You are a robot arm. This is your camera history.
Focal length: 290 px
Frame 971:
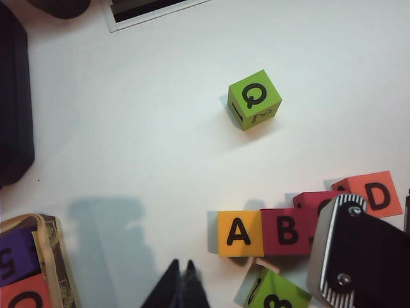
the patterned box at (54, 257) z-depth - 0.343 m
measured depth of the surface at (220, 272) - 0.364 m
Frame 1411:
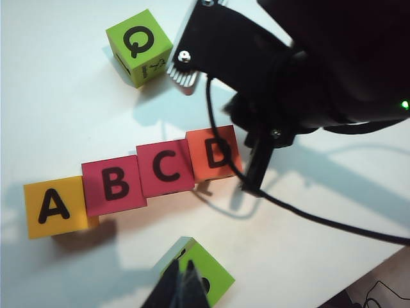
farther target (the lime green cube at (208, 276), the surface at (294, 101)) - The lime green cube at (208, 276)
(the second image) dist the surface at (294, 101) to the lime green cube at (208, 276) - 0.178 m
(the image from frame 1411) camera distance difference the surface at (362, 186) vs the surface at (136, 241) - 0.050 m
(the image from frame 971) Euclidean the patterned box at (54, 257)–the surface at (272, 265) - 0.262 m
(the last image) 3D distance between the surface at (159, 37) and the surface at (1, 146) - 0.207 m
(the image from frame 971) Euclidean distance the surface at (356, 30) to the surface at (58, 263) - 0.527 m
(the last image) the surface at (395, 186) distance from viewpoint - 0.374 m
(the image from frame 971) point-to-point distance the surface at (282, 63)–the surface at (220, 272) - 0.309 m
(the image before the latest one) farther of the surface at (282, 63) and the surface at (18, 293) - The surface at (282, 63)
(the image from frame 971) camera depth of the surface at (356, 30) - 0.450 m
